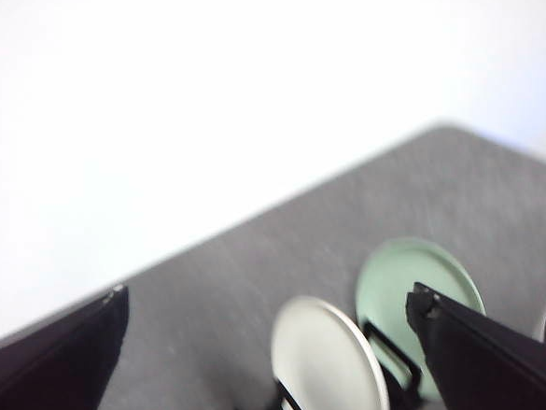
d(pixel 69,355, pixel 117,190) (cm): 72.8
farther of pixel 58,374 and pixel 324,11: pixel 324,11
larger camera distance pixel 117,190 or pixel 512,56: pixel 512,56
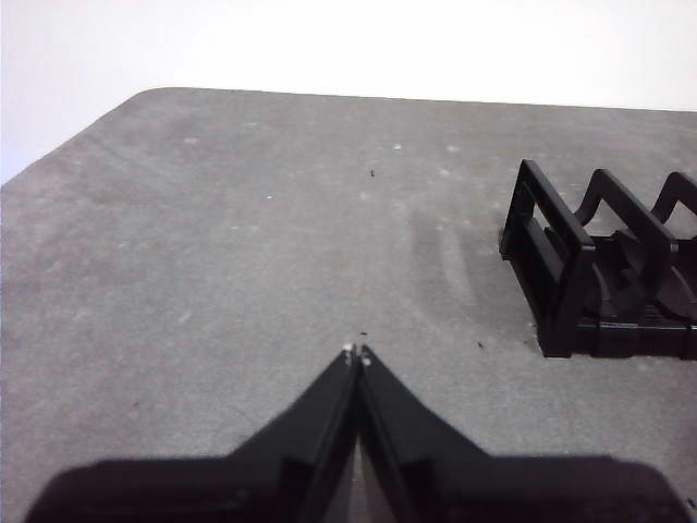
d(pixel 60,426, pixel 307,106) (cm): 53.6
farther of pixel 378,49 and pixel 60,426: pixel 378,49
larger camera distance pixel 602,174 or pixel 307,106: pixel 307,106
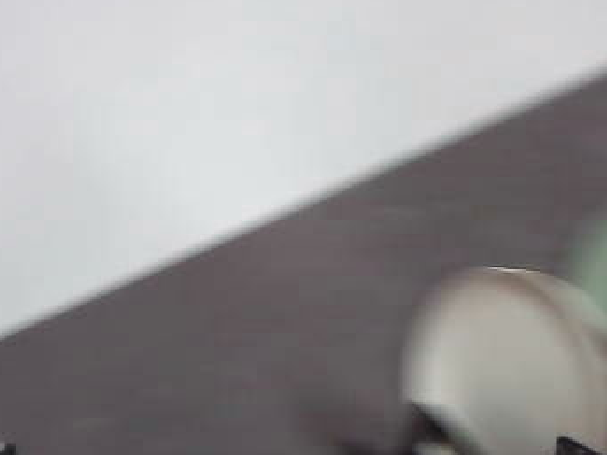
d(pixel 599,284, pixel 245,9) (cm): 45.1
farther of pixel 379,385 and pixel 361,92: pixel 361,92
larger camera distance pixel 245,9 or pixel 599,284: pixel 245,9
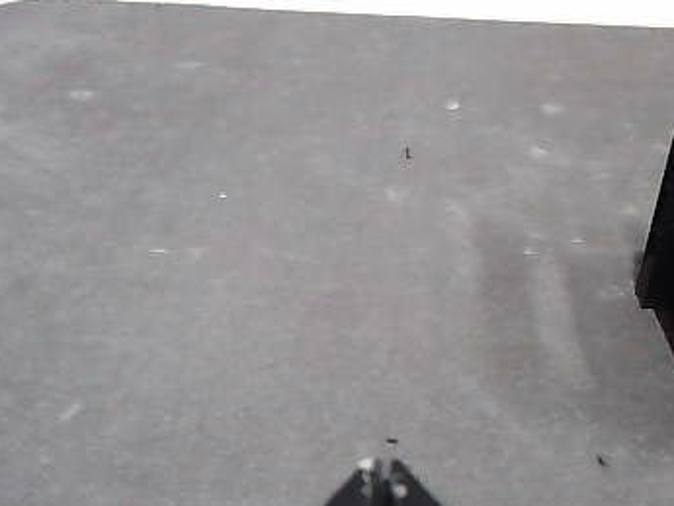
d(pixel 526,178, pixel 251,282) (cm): 17.9
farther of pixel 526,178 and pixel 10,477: pixel 526,178
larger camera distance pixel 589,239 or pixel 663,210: pixel 589,239
